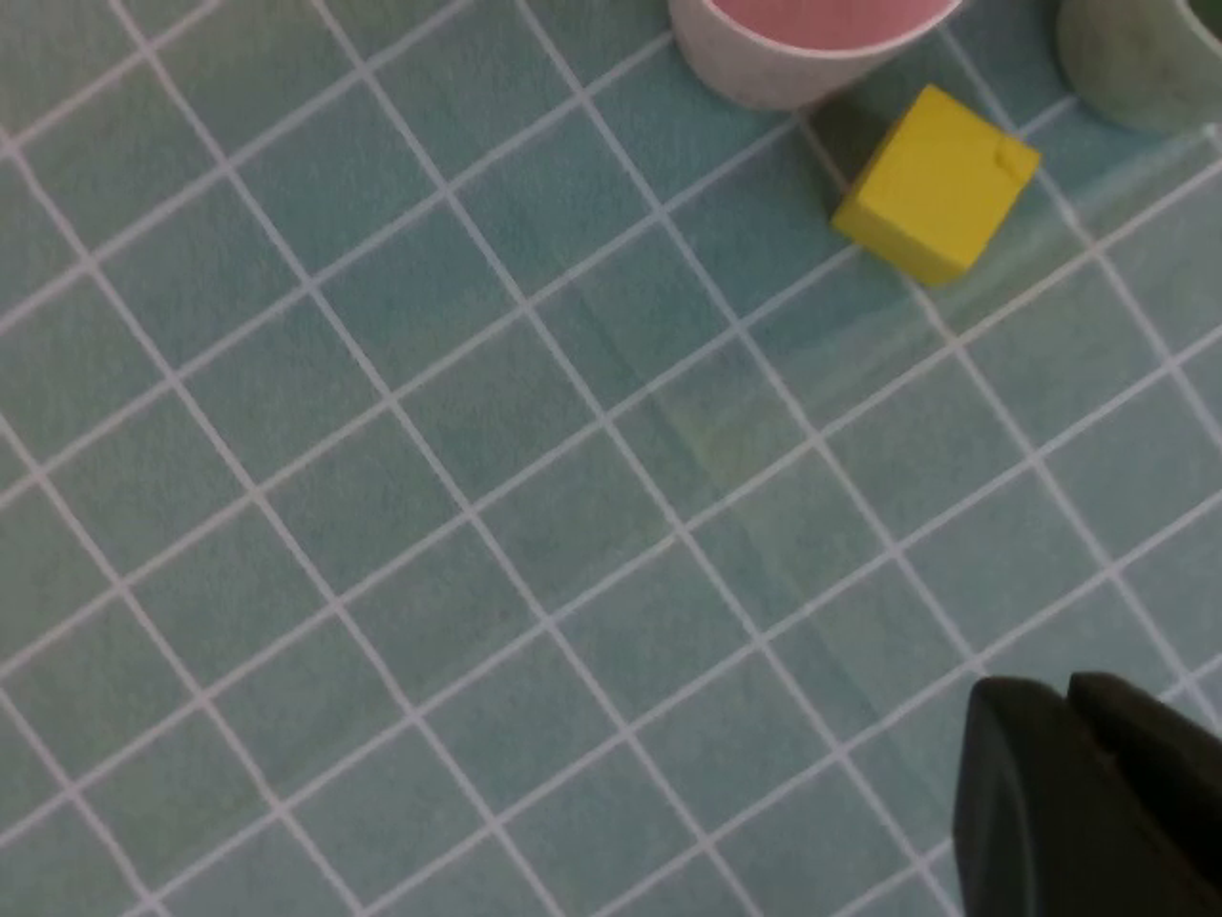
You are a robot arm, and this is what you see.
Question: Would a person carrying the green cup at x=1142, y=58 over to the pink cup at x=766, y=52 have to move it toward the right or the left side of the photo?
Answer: Left.

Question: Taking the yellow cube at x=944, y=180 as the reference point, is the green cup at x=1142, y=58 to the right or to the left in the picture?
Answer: Right.

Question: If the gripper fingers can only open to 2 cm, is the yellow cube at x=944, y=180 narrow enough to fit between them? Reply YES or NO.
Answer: NO.

